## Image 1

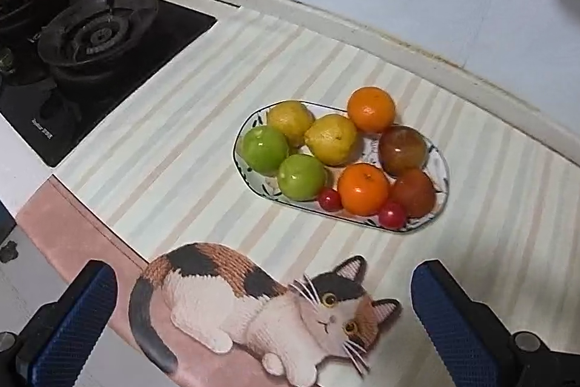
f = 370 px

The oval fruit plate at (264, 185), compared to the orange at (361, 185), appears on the left side in the image.
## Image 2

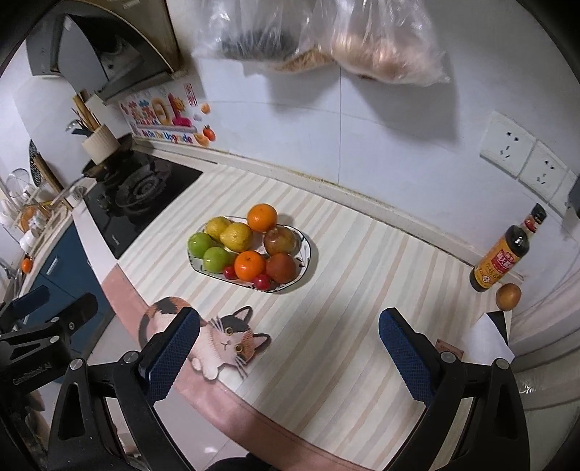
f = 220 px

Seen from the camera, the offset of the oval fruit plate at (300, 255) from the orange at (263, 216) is 7.7 centimetres to the right, 7.9 centimetres down and 0.6 centimetres forward.
